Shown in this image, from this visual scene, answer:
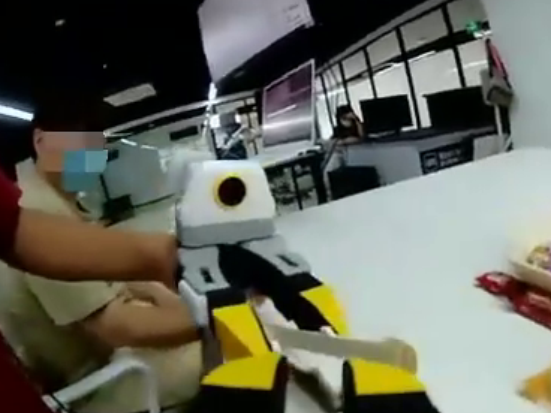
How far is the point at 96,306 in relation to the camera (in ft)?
1.69

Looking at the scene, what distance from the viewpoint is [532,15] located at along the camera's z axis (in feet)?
4.73

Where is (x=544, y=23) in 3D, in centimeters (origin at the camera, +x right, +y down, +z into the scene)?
(193.1, -141.2, 137.3)

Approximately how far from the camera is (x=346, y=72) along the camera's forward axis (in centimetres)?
479.7

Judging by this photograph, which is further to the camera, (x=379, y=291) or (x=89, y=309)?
(x=89, y=309)

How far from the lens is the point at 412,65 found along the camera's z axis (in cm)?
353.4

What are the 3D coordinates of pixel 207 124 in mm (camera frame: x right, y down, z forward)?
(-1015, -1192, 4440)

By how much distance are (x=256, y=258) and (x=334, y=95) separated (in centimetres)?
538.8

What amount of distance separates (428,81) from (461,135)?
5.679 ft

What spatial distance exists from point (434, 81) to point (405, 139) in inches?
66.13

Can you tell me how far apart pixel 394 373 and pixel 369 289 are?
24.3cm

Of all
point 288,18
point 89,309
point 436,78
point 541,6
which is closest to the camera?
point 89,309

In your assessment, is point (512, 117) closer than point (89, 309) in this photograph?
No

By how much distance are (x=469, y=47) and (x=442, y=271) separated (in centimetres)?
354.5

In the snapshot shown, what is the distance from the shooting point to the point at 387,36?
3.77 m

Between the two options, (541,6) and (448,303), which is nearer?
(448,303)

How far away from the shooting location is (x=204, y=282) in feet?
0.62

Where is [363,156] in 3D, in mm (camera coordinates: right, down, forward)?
(768, -447, 2675)

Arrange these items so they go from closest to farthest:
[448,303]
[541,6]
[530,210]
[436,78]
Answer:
[448,303] → [530,210] → [541,6] → [436,78]

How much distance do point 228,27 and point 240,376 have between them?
1.00 meters

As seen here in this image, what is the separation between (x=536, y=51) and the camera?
5.056 ft

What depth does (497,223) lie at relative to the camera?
378 mm

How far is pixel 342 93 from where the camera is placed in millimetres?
5004
